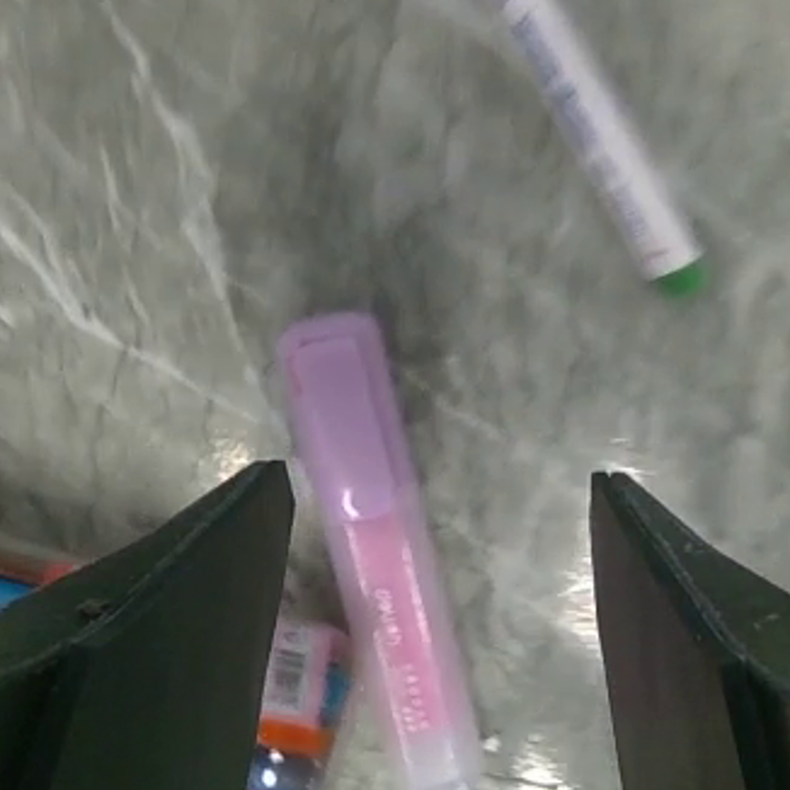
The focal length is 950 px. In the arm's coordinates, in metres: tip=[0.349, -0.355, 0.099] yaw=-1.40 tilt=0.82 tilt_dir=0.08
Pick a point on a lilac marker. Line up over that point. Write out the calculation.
Lilac marker: pixel (352, 449)
Where the gripper would land: (423, 428)
Offset right in the picture: about -0.016 m
Offset up in the picture: about -0.002 m
Picture right, in the arm's axes = (cos(yaw), sin(yaw)) = (cos(-1.40), sin(-1.40)) = (0.170, -0.985)
Picture up, in the arm's axes = (-sin(yaw), cos(yaw)) = (0.985, 0.170)
Move = offset right * picture right + offset up * picture up = -0.016 * (0.170, -0.985) + (-0.002) * (0.985, 0.170) = (-0.005, 0.015) m
New position = tip + move = (0.349, -0.355) + (-0.005, 0.015) = (0.344, -0.340) m
Length of the move = sqrt((-0.005)^2 + 0.015^2) = 0.016 m
Lined up to begin with (within 0.02 m)? 0.016 < 0.02, so yes
